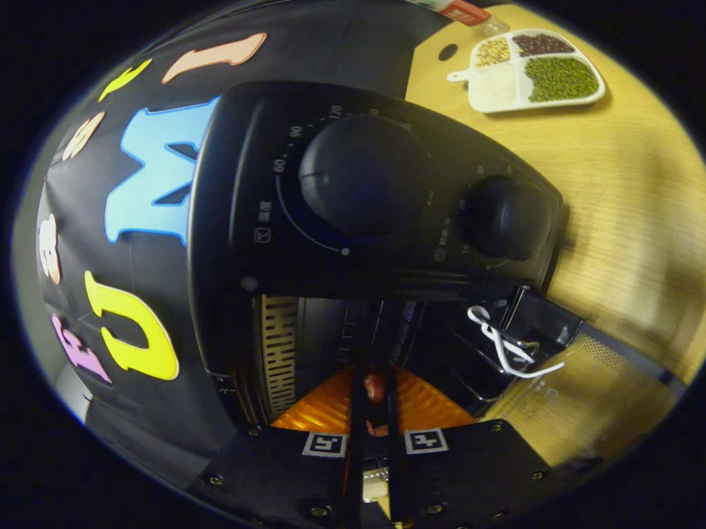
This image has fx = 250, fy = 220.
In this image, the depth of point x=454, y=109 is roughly 20.3 centimetres.
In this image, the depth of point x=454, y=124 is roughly 6.4 centimetres.
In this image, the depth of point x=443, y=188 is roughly 6.8 centimetres.
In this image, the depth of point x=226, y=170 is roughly 4.7 centimetres.
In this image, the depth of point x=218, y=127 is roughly 4.3 centimetres.
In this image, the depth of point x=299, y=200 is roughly 5.4 centimetres.
